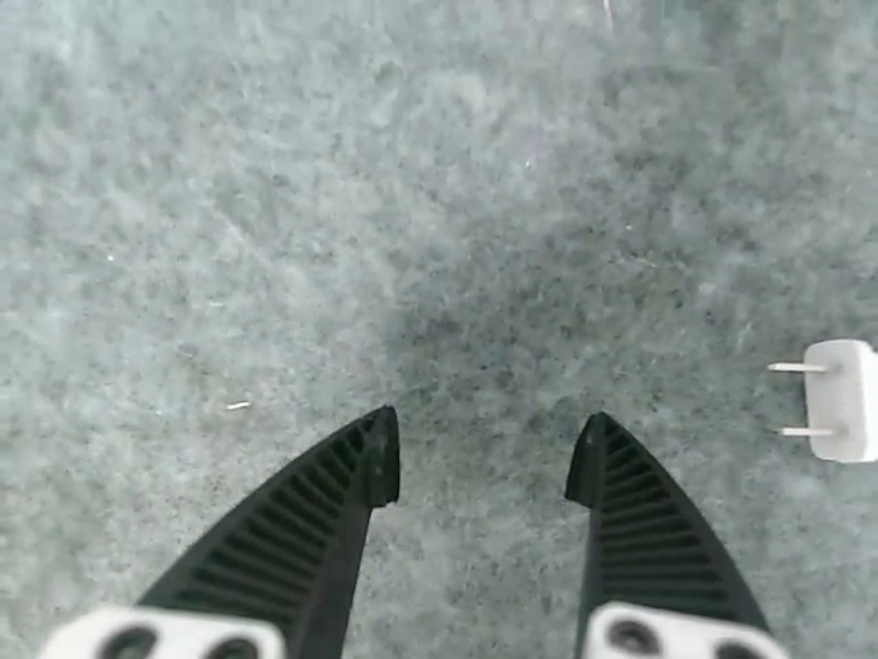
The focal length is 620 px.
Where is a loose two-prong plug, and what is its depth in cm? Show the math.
Position in the image: (840, 401)
Edges: (823, 342), (823, 459)
Apparent size = 459 − 342 = 117 px
True size ≈ 2.5 cm
Distance = focal length × true size / apparent size = 620 × 2.5 / 117 = 13.2 cm
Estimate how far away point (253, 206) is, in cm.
13.3
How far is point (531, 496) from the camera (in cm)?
14.0
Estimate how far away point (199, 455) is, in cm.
13.8
